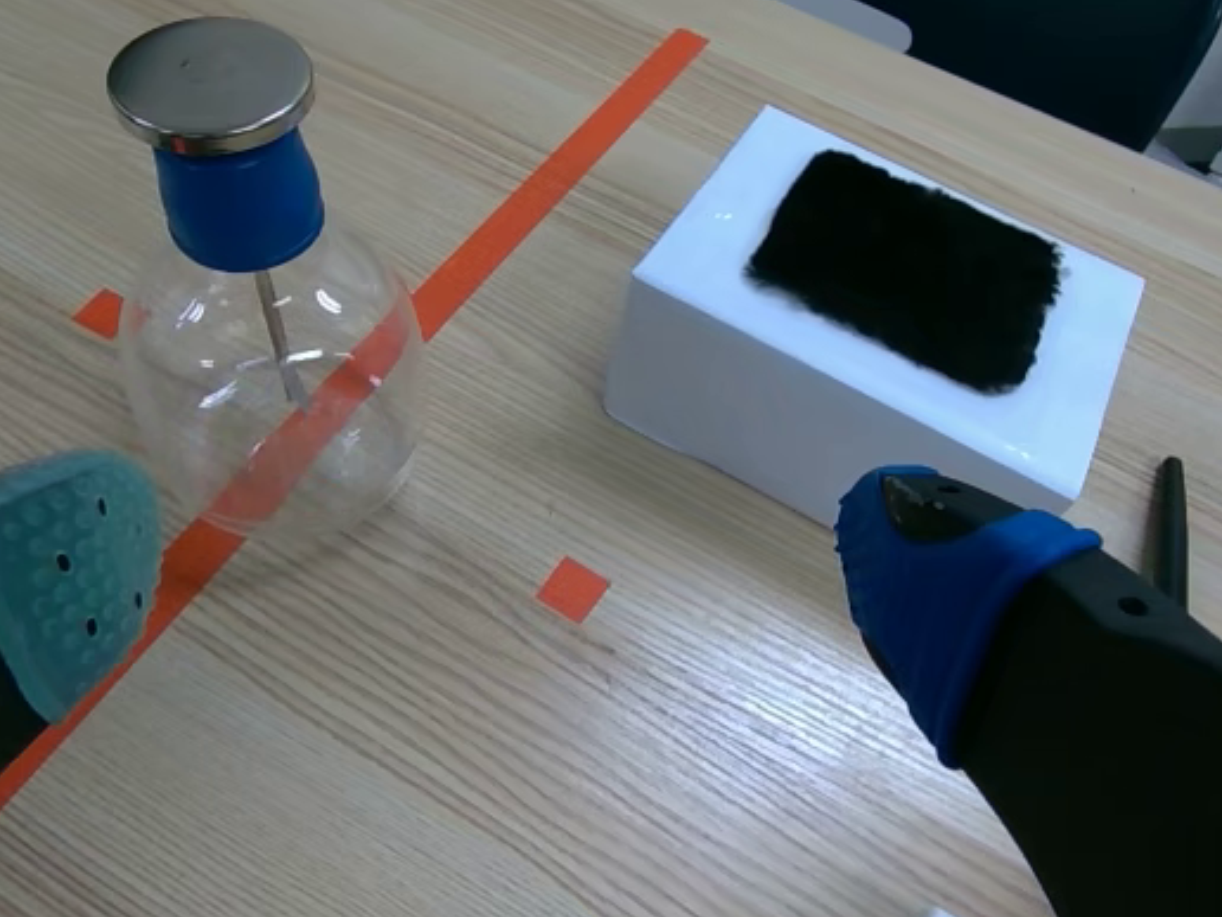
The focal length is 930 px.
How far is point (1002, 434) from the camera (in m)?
0.286
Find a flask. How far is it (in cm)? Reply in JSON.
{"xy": [271, 337], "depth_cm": 25.3}
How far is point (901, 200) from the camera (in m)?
0.331
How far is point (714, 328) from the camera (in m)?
0.305
